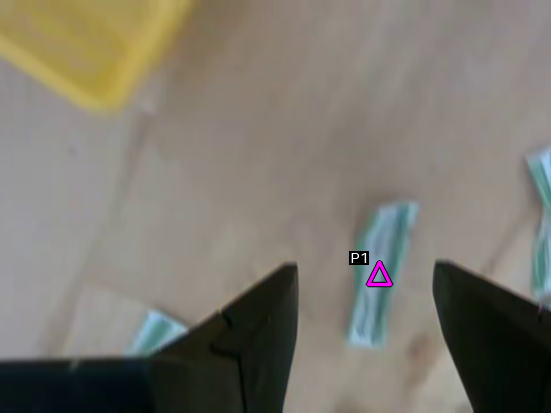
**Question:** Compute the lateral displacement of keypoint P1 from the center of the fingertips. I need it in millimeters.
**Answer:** 16 mm right

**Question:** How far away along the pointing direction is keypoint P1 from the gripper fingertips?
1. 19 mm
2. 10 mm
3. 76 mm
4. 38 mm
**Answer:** 3

